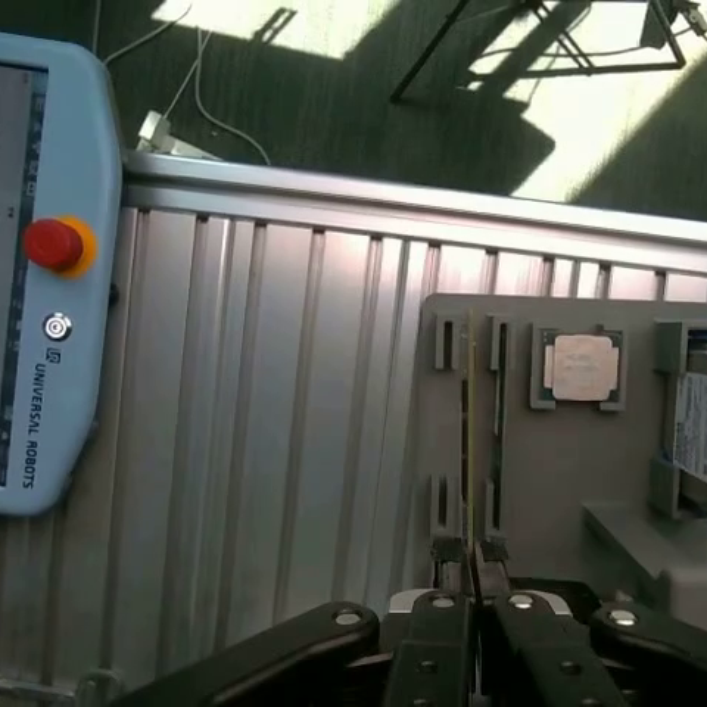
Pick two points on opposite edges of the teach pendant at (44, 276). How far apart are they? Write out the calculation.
Real span ≈ 29.3 cm
Edges: (44, 39), (44, 510)
Span in the image = 510 − 39 = 471 px
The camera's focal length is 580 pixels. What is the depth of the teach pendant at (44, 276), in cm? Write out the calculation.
Distance = focal length × real span ÷ span in the image = 580 × 29.3 ÷ 471 = 36.1 cm
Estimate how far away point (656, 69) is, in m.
1.209
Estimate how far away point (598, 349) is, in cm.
38.2
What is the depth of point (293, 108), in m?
1.178
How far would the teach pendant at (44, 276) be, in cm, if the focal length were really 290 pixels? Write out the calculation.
Distance = focal length × real span ÷ span in the image = 290 × 29.3 ÷ 471 = 18.0 cm
